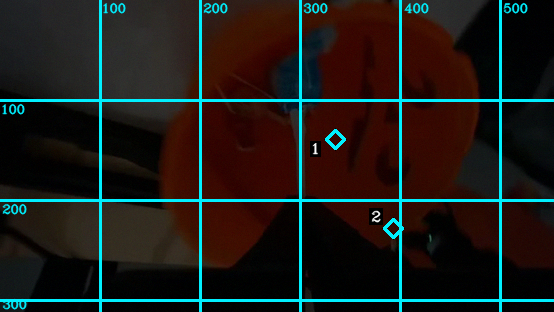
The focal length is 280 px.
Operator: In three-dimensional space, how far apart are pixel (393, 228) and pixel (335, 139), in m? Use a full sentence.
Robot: Pixel (335, 139) lies at a distance from pixel (393, 228) of about 0.095 meters.
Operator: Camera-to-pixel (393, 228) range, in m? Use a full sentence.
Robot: In camera coordinates, pixel (393, 228) has a depth of 0.221 meters.
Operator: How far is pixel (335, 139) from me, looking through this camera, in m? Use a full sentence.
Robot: The distance from the camera to pixel (335, 139) is 0.270 meters.
